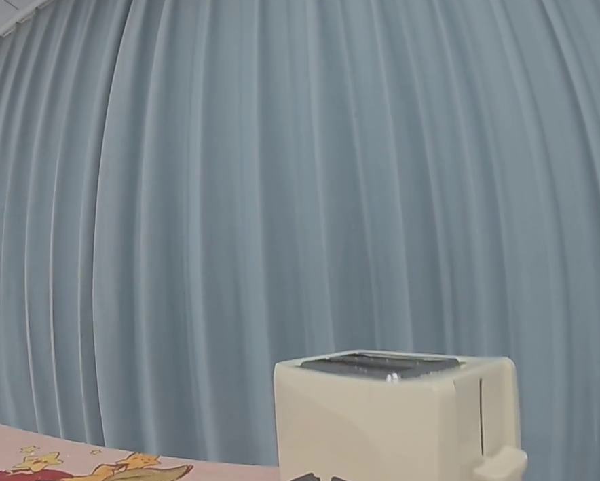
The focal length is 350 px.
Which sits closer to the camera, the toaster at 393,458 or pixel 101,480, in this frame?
the toaster at 393,458
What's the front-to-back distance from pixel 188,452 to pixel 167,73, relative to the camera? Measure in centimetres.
about 26.4cm
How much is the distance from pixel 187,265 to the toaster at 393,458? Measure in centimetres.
about 97.7cm
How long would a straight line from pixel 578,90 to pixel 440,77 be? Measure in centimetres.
about 41.0cm
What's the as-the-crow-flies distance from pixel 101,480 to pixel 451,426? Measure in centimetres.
about 45.7cm
